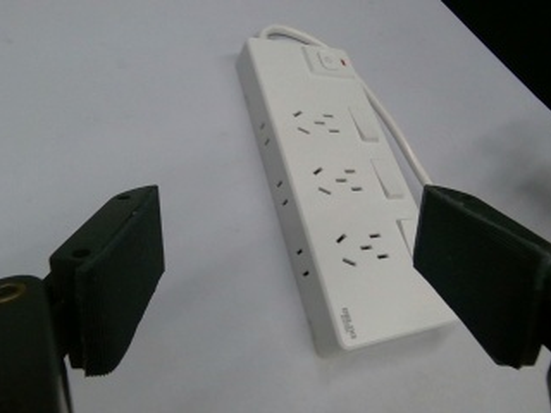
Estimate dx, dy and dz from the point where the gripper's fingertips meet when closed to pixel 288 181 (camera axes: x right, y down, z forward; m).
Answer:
(0.001, -0.017, 0.107)

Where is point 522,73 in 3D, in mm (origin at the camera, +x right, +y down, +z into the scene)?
(326, -176, 498)

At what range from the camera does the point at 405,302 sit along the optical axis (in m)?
0.203

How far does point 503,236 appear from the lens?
7.9 centimetres

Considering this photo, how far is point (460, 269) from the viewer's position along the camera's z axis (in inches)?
3.59

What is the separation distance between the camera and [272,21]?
1.063 ft

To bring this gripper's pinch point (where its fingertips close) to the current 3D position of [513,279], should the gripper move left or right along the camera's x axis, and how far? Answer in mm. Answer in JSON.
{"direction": "right", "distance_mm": 41}

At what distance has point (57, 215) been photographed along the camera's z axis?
183 mm

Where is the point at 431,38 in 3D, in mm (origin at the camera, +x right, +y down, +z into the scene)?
(172, -186, 416)

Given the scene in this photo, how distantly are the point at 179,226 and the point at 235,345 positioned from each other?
0.069 m

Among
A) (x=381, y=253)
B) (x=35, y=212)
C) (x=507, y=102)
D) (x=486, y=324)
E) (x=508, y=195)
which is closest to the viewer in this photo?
(x=486, y=324)

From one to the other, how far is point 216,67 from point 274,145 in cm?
8.7

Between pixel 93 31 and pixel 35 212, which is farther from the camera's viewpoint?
pixel 93 31

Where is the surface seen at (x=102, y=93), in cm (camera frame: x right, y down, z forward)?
(-10.7, -6.9, 22.6)

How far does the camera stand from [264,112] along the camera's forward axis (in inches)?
9.55

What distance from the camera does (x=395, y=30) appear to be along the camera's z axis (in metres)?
0.393

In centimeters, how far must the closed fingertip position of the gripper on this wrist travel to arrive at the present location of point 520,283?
5.7

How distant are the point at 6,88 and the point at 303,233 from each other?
7.32 inches

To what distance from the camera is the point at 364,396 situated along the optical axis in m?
0.199

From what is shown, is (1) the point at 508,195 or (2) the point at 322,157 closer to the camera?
(2) the point at 322,157

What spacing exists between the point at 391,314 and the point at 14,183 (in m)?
0.204

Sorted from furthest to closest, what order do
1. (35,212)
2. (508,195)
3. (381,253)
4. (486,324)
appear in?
(508,195), (381,253), (35,212), (486,324)

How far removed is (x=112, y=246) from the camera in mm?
75

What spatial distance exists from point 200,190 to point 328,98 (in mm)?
112

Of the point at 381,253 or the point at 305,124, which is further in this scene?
the point at 305,124

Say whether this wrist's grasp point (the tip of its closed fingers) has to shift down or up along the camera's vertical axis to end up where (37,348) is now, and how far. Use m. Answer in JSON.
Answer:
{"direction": "down", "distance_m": 0.019}
